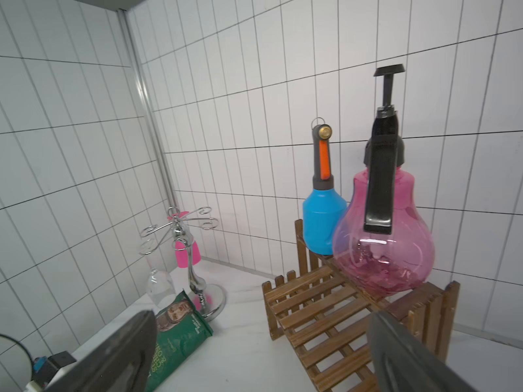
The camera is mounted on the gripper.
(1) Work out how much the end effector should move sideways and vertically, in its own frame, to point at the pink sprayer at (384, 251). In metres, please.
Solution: 0.168 to the right and 0.113 down
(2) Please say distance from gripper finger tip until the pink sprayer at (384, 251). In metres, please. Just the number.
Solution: 0.273
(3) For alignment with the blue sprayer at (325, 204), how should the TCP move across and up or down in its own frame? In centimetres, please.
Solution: 11.8 to the right and 11.6 down
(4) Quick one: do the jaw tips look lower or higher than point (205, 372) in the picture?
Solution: higher
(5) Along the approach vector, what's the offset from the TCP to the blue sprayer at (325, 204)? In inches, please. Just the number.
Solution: 12.3
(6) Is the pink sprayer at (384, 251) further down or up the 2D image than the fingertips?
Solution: up
